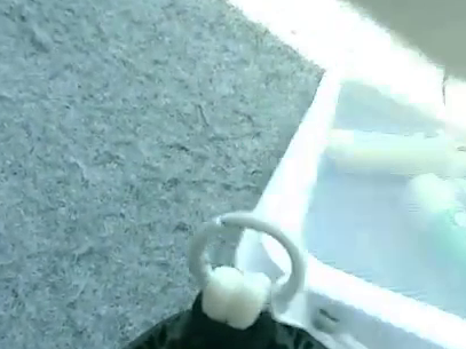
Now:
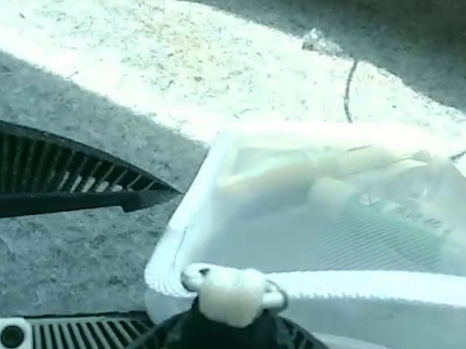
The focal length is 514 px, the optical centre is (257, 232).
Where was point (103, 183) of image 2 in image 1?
moved
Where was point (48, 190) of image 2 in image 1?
moved
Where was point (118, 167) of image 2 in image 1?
moved
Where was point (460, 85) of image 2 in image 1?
out of view
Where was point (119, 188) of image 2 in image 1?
moved
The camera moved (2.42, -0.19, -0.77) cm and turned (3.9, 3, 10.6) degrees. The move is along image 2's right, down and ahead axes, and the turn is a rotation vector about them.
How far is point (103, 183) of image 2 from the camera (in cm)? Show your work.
In image 1: it moved, so can't triangulate
Depth ≈ 15.2 cm
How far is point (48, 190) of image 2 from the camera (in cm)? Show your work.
In image 1: it moved, so can't triangulate
Depth ≈ 14.2 cm
